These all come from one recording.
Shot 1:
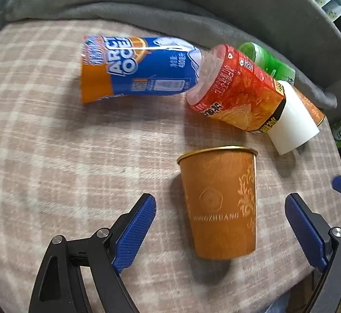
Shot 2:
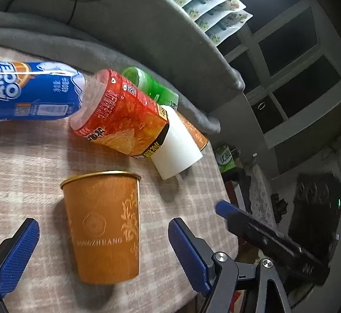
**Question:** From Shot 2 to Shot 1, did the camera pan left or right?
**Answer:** left

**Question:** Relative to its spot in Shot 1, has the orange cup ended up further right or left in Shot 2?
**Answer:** left

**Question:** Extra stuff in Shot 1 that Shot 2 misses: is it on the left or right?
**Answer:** left

